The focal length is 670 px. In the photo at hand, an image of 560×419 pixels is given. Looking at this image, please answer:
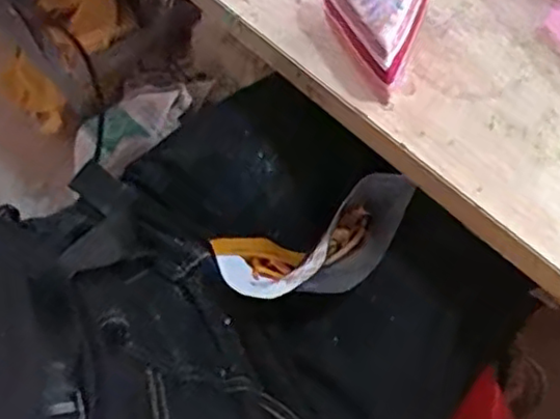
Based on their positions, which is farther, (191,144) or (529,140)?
(191,144)

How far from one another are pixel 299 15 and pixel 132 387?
0.818 feet

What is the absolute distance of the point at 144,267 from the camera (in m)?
0.439

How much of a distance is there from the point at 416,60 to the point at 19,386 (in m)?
0.273

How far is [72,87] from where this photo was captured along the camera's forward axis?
1.300 meters

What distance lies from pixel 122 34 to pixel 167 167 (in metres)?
1.068

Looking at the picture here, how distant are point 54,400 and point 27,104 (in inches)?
51.26

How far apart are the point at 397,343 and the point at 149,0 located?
1253mm

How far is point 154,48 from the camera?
57.27 inches

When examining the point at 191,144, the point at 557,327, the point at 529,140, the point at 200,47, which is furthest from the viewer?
the point at 200,47

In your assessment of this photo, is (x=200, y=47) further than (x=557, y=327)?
Yes

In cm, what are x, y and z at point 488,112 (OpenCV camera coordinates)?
(11.8, -5.5, 36.5)

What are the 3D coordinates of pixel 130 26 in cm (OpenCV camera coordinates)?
(-31.0, -38.7, 147.4)

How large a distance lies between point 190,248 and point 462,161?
0.630 feet

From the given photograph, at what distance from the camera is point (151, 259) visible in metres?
0.446

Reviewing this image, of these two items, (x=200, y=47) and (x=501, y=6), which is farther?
(x=200, y=47)

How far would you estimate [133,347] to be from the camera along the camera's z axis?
37.7 centimetres

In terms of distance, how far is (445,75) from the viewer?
0.390 m

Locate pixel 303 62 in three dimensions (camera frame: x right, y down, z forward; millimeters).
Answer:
(15, -89, 409)

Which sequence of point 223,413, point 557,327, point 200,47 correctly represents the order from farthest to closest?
point 200,47 → point 557,327 → point 223,413

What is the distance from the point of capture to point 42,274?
1.173 feet

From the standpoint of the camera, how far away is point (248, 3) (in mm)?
451

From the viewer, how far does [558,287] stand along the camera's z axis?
0.310 metres
